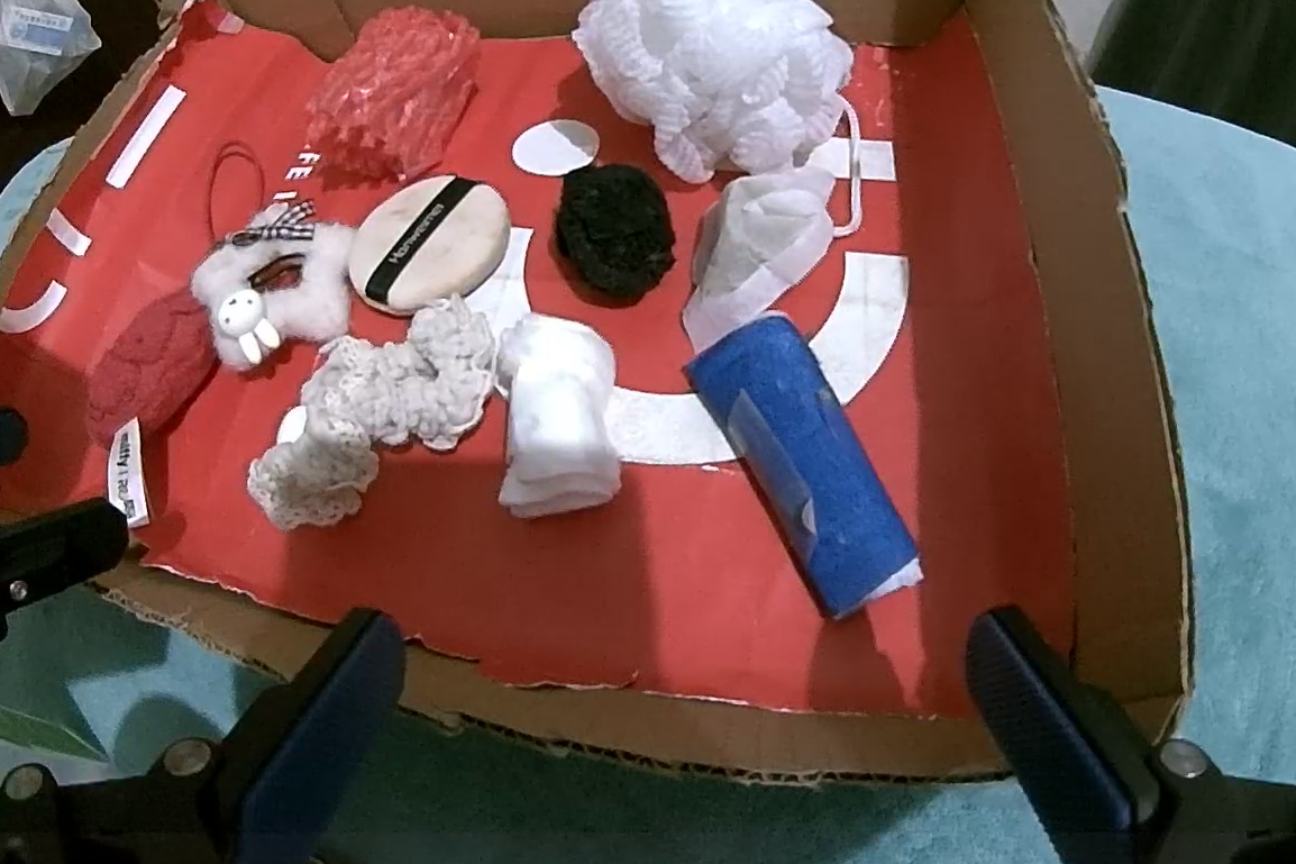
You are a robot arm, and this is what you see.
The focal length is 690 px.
Q: An arrow in the image starts at the blue roll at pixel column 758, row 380 and ends at the red plush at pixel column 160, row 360. Ignoring vertical movement, which way does it point, right or left?
A: left
Q: Which should a helper touch first if told to work through the objects from right to left in this photo, the blue roll or the red plush?
A: the blue roll
